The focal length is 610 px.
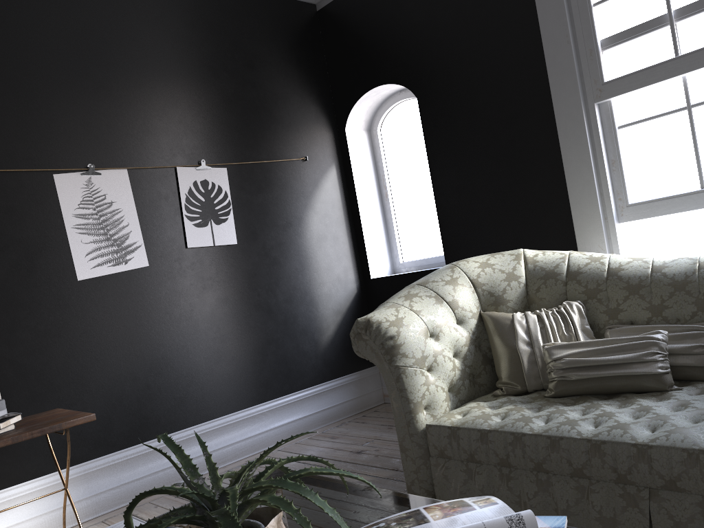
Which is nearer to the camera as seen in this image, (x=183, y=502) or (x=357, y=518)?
(x=357, y=518)

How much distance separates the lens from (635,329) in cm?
287

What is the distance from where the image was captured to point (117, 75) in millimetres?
4028

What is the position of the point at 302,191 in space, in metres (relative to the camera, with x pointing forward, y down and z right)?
(4.98, -0.69, -0.41)

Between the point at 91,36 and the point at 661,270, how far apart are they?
3663 millimetres

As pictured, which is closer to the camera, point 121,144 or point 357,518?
point 357,518

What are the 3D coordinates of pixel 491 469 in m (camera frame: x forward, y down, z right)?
(2.57, 0.81, 0.59)

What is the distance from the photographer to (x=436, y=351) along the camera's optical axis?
3.00m

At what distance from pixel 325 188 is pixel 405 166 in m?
0.73

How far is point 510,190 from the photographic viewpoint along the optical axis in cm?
418

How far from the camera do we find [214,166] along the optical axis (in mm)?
4451

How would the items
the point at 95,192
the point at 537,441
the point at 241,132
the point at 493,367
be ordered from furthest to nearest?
the point at 241,132, the point at 95,192, the point at 493,367, the point at 537,441

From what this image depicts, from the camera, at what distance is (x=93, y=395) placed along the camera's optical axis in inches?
146

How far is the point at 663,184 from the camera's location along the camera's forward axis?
344cm

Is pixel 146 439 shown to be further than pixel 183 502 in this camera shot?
Yes

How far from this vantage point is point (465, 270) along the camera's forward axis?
3338 millimetres

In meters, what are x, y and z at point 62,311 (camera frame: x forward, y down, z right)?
(3.63, 0.21, -1.72)

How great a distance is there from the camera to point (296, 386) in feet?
15.5

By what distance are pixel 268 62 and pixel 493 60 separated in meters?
1.82

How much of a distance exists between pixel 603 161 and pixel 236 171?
2548 millimetres

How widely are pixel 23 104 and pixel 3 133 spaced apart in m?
0.22

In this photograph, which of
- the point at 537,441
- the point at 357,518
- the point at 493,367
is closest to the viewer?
the point at 357,518

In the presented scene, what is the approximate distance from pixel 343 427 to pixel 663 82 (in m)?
3.14
